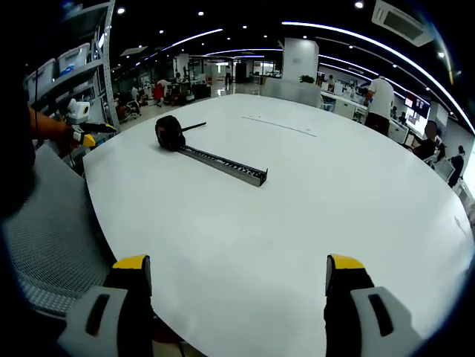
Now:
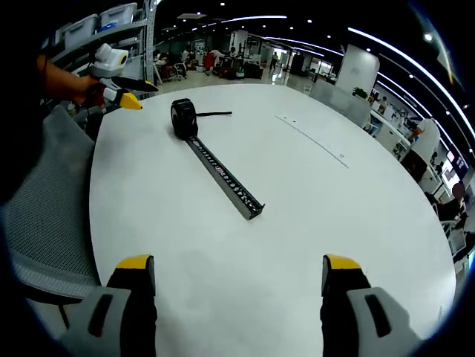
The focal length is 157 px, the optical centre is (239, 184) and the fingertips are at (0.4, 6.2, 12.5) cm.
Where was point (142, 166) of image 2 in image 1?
[146, 178]
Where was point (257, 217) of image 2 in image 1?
[265, 182]
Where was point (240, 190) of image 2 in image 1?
[243, 168]
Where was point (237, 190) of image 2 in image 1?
[241, 168]
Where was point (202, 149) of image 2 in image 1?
[196, 152]
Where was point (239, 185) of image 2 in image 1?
[240, 165]
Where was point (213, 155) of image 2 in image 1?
[208, 153]
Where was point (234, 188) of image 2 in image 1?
[237, 168]
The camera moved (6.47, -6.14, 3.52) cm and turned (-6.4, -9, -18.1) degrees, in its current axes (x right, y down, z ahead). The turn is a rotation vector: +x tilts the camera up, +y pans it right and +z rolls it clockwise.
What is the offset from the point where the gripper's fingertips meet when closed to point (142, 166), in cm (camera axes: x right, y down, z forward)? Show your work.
Same point in image 1: (146, 178)
Lens distortion: too large to triangulate
Depth ≈ 27.3 cm
Right of the camera ≈ -19.6 cm
Down from the camera ≈ -3.5 cm
From the fingertips = (right, down, depth) - fingertips = (-19.6, -3.5, 27.3) - (0.4, 6.2, 12.5) = (-20.0, -9.7, 14.8) cm
Between the fingers? no
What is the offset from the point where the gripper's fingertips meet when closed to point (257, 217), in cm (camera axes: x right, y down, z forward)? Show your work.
Same point in image 1: (265, 182)
Lens distortion: small
Without the rotation = (265, 182) rotated by (6.4, 9, 18.1) degrees = (293, 177)
Parallax in y = 177 - 217 = -40 px
Pixels from centre = 177 - 184 = -7 px
Depth = (focal length · move down - pixels from centre · move ahead) / parallax = (157 · (-6.14) - (-7) · 3.52) / (-40) = (-963.98 - (-24.64)) / (-40) = -939.34 / (-40) = 23.5 cm
Right of the camera = (x - centre x) · depth / focal length = (257 - 239) · 23.5 / 157 = 2.7 cm
Down from the camera = (y - centre y) · depth / focal length = (217 - 184) · 23.5 / 157 = 4.9 cm
From the fingertips = (right, down, depth) - fingertips = (2.7, 4.9, 23.5) - (0.4, 6.2, 12.5) = (2.3, -1.3, 11.0) cm
Between the fingers? no
